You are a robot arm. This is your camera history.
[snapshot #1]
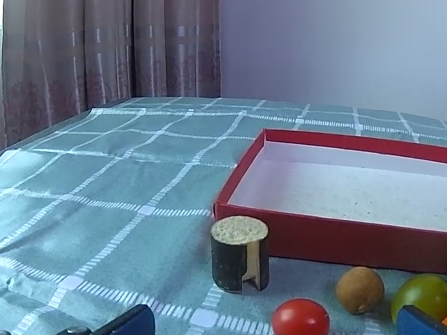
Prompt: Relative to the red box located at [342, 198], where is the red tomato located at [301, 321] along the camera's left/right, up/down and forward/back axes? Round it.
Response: left 0.05 m / down 0.07 m / back 0.15 m

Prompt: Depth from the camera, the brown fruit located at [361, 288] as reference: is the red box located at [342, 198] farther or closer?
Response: farther

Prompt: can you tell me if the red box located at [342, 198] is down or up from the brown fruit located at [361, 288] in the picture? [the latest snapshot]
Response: up

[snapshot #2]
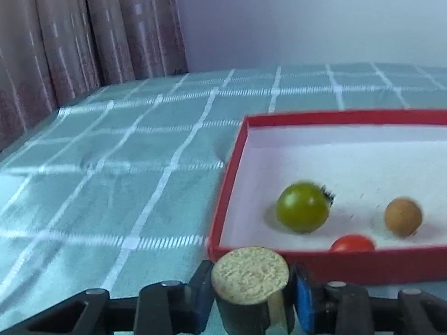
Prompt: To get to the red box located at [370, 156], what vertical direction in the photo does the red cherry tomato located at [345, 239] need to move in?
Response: up

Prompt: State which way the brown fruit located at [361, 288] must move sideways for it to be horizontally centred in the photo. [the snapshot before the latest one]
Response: left

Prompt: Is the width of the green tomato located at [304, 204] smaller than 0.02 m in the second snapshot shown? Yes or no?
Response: no

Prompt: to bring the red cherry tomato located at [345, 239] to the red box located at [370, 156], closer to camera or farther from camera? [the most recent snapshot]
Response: farther

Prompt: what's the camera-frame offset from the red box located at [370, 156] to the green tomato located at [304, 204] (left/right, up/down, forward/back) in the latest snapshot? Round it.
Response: left 0.08 m / down 0.04 m / back 0.09 m

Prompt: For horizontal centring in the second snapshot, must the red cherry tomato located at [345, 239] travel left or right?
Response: left

